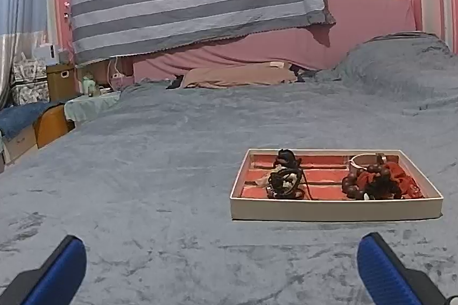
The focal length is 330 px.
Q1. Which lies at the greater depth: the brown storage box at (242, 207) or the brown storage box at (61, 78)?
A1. the brown storage box at (61, 78)

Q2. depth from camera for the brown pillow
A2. 196.2 centimeters

